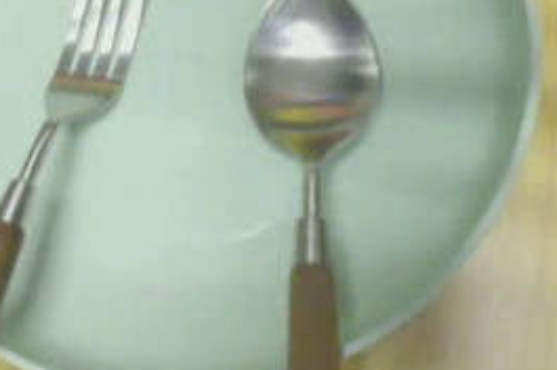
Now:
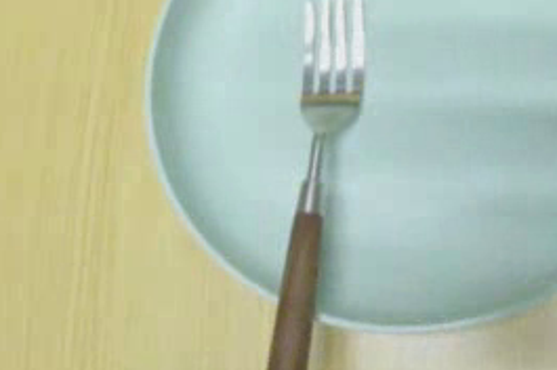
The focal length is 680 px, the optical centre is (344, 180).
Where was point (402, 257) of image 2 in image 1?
[126, 289]
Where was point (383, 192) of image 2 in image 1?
[121, 205]
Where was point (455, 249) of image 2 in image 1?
[188, 290]
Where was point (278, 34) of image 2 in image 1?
out of view
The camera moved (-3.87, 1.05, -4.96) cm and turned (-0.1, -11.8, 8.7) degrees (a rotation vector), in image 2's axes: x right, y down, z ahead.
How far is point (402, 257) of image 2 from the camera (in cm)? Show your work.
Same point in image 1: (126, 289)
Lens distortion: too large to triangulate
Estimated depth ≈ 24.1 cm
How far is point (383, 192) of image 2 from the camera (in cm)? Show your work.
Same point in image 1: (121, 205)
Lens distortion: too large to triangulate
Estimated depth ≈ 25.1 cm
